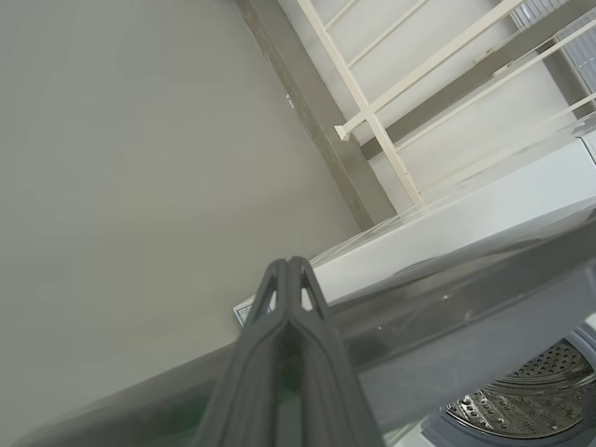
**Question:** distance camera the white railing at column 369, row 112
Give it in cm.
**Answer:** About 91.1cm.

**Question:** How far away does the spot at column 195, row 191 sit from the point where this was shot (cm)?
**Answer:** Roughly 76.1cm.

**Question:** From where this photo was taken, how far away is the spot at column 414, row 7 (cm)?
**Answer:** Maybe 81.7cm.

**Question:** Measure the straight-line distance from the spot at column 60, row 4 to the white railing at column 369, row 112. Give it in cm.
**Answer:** Estimated: 77.6cm.

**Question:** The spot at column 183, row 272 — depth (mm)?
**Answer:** Somewhere near 675mm.

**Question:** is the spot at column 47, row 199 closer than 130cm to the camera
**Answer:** Yep

